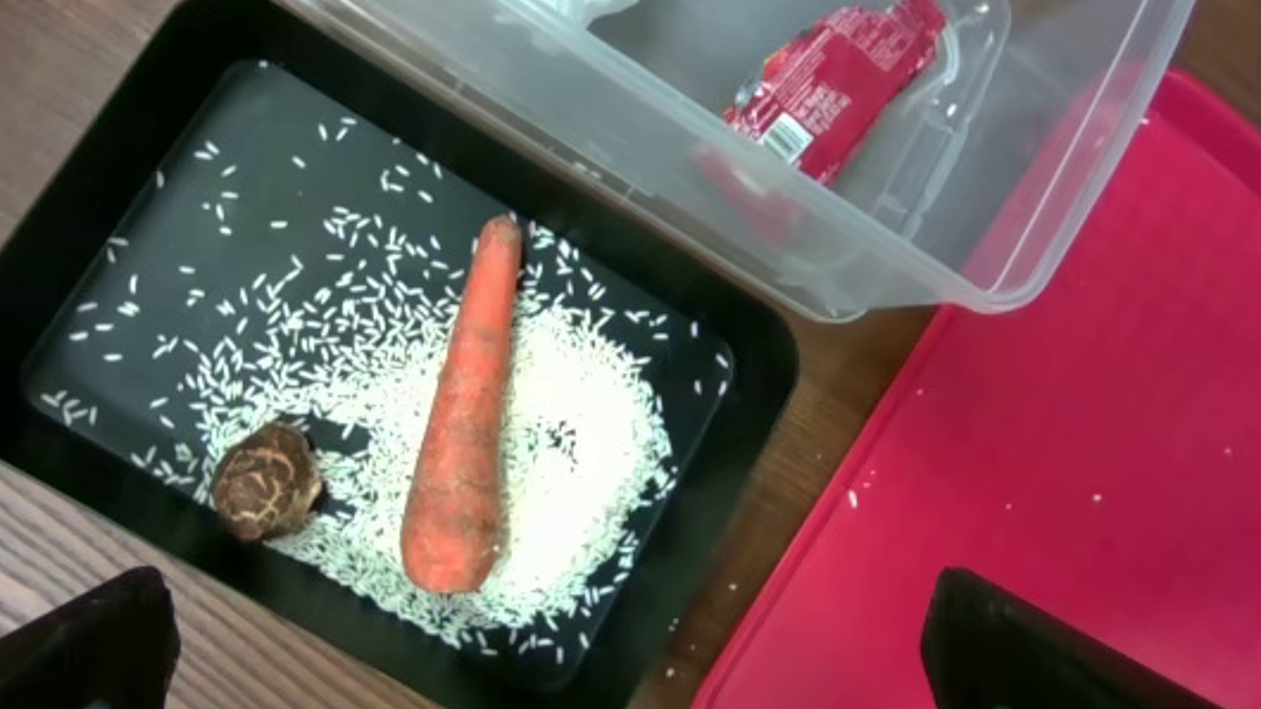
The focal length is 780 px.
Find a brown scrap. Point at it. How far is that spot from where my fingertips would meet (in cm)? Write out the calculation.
Where the fingertips would meet: pixel (547, 608), depth ~ 9.5 cm
Brown scrap: pixel (270, 477), depth ~ 27.7 cm
Ahead = object depth - fingertip depth = 27.7 - 9.5 = 18.2 cm
Right of the fingertips ~ -10.1 cm
Down from the fingertips ~ 1.7 cm
Straight-line distance = sqrt(ahead**2 + right**2 + down**2) = sqrt(18.2**2 + (-10.1)**2 + 1.7**2) = 20.9 cm
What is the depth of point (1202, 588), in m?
0.360
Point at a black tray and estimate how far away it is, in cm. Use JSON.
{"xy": [8, 310], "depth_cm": 26.9}
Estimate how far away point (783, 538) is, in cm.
33.5
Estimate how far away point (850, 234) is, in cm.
24.7
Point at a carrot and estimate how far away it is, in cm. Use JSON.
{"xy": [469, 419], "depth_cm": 28.8}
